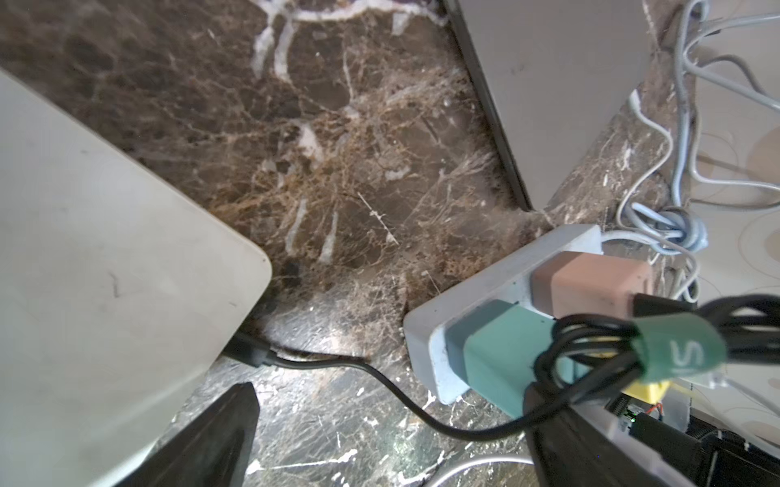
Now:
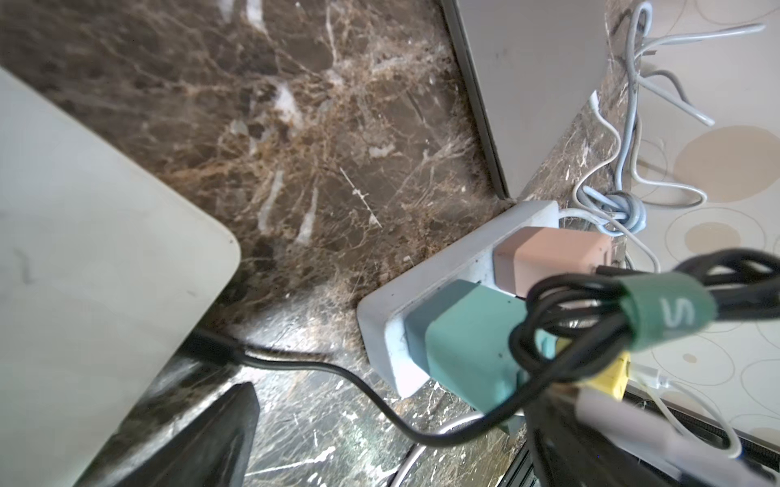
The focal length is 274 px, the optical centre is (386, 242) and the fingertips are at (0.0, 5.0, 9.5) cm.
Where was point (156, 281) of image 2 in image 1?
[204, 296]
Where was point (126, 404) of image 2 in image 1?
[184, 396]
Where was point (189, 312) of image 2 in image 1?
[231, 320]
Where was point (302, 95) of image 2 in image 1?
[322, 131]
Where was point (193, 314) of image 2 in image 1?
[233, 322]
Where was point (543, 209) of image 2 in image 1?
[584, 234]
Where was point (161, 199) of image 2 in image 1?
[208, 228]
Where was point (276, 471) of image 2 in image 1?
[303, 467]
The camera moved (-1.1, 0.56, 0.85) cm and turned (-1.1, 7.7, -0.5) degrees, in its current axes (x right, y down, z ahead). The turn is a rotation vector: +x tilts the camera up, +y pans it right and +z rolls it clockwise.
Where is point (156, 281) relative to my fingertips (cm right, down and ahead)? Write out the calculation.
Match in image 1: (204, 296)
Lens distortion: small
Corrected for the turn = (204, 296) rotated by (1.1, -7.7, 0.5) degrees = (146, 294)
Disparity in y = 294 - 281 = 13 px
Pixels from centre = 294 - 242 = 52 px
Depth = (focal length * move down - pixels from centre * move ahead) / disparity = (274 * 0.56 - 52 * 0.85) / 13 = (153.44 - 44.2) / 13 = 109.24 / 13 = 8.4 cm
Right of the camera = (x - centre x) * depth / focal length = (156 - 386) * 8.4 / 274 = -7.1 cm
Down from the camera = (y - centre y) * depth / focal length = (281 - 242) * 8.4 / 274 = 1.2 cm
Offset = (right, down, depth) - fingertips = (-7.1, 1.2, 8.4) - (0.0, 5.0, 9.5) = (-7.1, -3.8, -1.1) cm
Would closing now pinch that exact spot? no
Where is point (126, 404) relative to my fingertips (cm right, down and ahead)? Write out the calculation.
Match in image 1: (184, 396)
Lens distortion: small
Corrected for the turn = (184, 396) rotated by (1.1, -7.7, 0.5) degrees = (122, 405)
Disparity in x = 122 - 126 = -4 px, too small to triangulate
Estimated depth ≈ 7.7 cm
Right of the camera ≈ -7.3 cm
Down from the camera ≈ 4.3 cm
Offset = (right, down, depth) - fingertips = (-7.3, 4.3, 7.7) - (0.0, 5.0, 9.5) = (-7.3, -0.7, -1.8) cm
Would closing now pinch that exact spot? no
